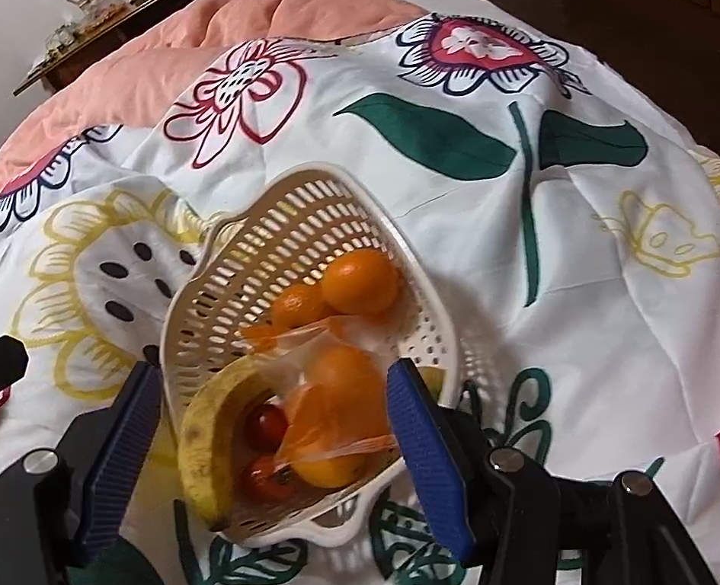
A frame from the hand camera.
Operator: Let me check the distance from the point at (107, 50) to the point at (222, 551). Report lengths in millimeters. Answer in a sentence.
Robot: The Euclidean distance from the point at (107, 50) to the point at (222, 551) measures 2476 millimeters.
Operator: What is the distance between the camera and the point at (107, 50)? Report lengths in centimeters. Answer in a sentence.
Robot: The z-distance from the camera to the point at (107, 50) is 189.7 centimeters.
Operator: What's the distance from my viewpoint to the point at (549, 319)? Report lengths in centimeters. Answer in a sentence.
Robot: The camera sees the point at (549, 319) at a depth of 22.0 centimeters.
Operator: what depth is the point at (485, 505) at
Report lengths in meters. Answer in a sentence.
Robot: Along the camera's viewing axis, the point at (485, 505) is 0.077 meters out.
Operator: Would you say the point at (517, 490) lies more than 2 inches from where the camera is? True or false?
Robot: True.
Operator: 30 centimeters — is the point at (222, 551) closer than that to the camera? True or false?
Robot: True.
